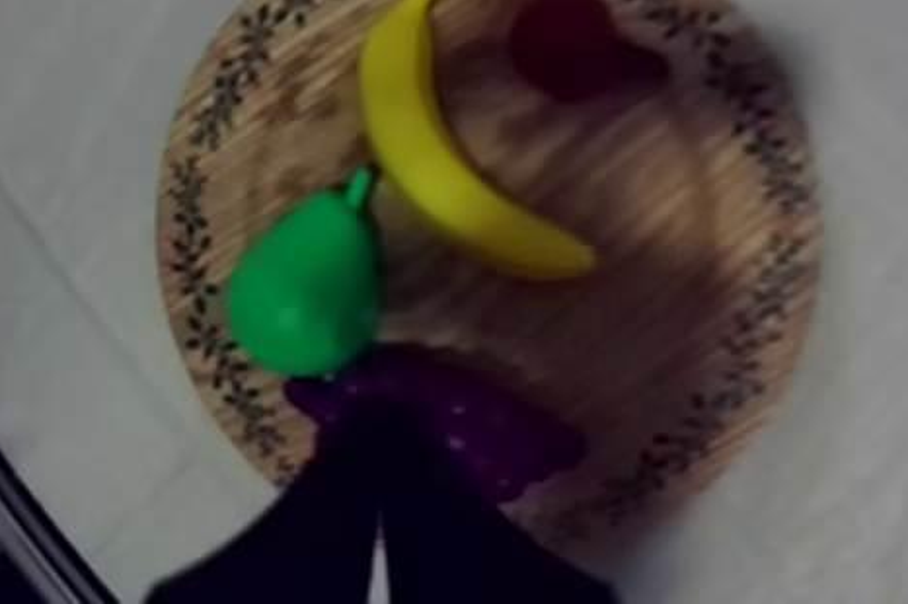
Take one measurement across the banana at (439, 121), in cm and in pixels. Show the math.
Real size ~ 12.9 cm
Endpoints: (382, 18), (525, 277)
Apparent size = sqrt((525 - 382)**2 + (277 - 18)**2) = 296 px
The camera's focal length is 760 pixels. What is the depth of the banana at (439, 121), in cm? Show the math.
Distance from the camera = focal length * real size / apparent size = 760 * 12.9 / 296 = 33.1 cm
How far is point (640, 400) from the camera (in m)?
0.312
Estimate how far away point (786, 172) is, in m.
0.292
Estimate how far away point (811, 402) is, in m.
0.299
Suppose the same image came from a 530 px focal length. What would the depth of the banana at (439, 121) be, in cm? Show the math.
Distance from the camera = focal length * real size / apparent size = 530 * 12.9 / 296 = 23.1 cm
